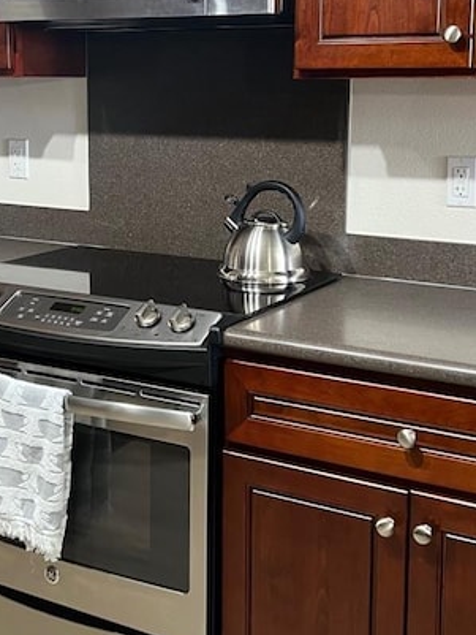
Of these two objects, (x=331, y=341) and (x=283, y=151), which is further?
(x=283, y=151)

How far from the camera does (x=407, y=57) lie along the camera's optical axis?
2.05 m

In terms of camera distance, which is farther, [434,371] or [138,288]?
[138,288]

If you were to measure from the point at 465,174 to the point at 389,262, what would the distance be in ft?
0.90

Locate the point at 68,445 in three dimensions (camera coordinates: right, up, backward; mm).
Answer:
(-350, -262, -2174)

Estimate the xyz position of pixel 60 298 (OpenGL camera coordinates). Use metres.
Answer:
(-0.39, 0.04, -2.26)

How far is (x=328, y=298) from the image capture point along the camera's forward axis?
2304 mm

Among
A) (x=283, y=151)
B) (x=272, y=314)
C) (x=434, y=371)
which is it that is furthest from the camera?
(x=283, y=151)

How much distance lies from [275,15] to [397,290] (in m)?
0.68

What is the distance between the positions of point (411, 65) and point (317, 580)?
1.01 m

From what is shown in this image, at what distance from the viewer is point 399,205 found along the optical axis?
244 cm

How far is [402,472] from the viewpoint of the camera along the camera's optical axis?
75.4 inches

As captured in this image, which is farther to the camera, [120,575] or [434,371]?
[120,575]

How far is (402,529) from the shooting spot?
193 cm

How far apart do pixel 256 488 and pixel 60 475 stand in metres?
0.42

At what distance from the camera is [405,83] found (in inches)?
93.5

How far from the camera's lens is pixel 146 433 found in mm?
2115

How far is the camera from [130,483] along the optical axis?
2.18 m

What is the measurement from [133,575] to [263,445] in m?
0.42

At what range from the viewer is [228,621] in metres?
2.17

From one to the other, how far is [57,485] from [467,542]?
2.73 ft

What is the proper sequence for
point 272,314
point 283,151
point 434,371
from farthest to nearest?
1. point 283,151
2. point 272,314
3. point 434,371

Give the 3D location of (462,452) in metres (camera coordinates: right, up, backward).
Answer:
(0.39, -0.23, -1.85)
